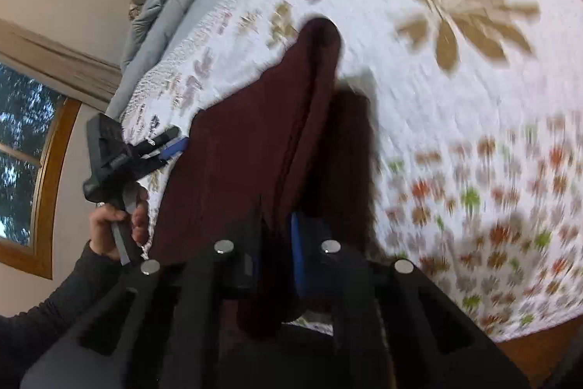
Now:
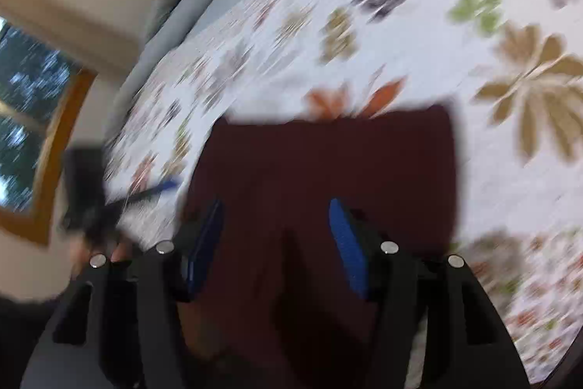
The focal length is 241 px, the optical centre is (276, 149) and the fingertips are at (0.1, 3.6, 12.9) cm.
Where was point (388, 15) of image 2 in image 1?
out of view
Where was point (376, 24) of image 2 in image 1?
[313, 5]
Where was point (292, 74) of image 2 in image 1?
[249, 64]
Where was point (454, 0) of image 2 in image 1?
out of view
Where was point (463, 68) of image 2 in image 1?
[386, 16]
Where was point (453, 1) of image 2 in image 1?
out of view
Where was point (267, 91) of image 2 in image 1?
[230, 84]
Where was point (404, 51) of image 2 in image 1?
[337, 19]
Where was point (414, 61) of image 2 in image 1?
[344, 24]
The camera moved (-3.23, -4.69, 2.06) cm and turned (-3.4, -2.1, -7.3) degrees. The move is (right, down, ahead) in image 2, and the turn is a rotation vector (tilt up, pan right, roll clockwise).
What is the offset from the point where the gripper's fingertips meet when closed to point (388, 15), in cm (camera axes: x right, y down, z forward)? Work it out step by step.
Same point in image 1: out of view, so can't triangulate
Estimated depth ≈ 21.3 cm
Right of the camera ≈ 12.3 cm
Down from the camera ≈ -14.7 cm
Offset = (right, down, depth) − fingertips = (12.3, -14.7, 21.3) − (0.1, 3.6, 12.9) = (12.2, -18.3, 8.4) cm
Would the fingertips close on that exact spot? no
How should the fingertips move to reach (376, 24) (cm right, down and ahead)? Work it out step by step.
Same point in image 1: (313, 5)
Lens distortion: too large to triangulate
Estimated depth ≈ 22.3 cm
Right of the camera ≈ 10.9 cm
Down from the camera ≈ -13.8 cm
Offset = (right, down, depth) − fingertips = (10.9, -13.8, 22.3) − (0.1, 3.6, 12.9) = (10.8, -17.4, 9.4) cm
Would the fingertips close on that exact spot? no
